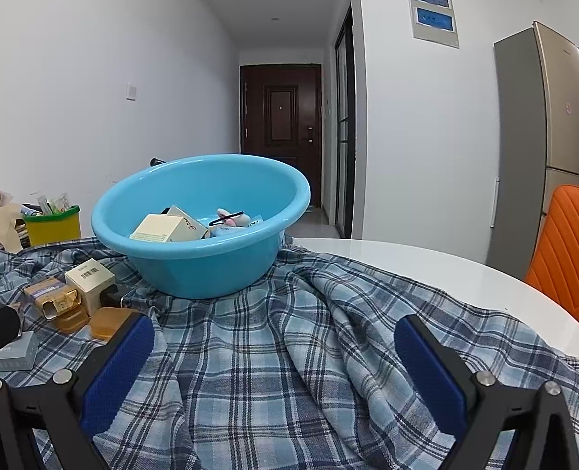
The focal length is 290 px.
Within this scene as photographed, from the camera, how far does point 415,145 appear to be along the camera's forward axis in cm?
148.2

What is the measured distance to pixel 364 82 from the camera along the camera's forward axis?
1428 mm

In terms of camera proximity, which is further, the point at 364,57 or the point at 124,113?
the point at 364,57

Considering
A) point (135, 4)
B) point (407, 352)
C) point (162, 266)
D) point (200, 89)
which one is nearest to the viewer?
point (407, 352)

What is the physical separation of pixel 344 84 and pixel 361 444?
301.0 cm

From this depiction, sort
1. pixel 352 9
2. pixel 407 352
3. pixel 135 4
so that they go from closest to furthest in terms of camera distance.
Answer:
1. pixel 407 352
2. pixel 135 4
3. pixel 352 9

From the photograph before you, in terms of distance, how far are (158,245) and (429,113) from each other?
1656 mm

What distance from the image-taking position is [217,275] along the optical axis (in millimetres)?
317

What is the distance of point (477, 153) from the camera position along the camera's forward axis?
1.459 meters

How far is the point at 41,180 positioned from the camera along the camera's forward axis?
2.316 ft

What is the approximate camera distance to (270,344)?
0.892 ft

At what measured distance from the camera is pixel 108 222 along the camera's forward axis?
0.313 m

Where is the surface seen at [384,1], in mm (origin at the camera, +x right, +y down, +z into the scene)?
(593, -1376, 1210)

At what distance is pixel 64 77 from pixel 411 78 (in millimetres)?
1711

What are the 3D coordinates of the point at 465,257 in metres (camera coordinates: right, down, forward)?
(1.194, 0.150, 1.670)

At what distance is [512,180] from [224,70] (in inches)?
122.94

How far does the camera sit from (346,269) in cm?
36.5

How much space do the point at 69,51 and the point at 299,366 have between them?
1278 mm

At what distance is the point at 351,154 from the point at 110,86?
2.083 m

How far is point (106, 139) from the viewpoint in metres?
1.079

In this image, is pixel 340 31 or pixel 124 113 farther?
pixel 340 31

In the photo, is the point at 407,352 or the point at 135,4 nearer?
the point at 407,352

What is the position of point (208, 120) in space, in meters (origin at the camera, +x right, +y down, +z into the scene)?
(-0.777, -1.119, 2.547)
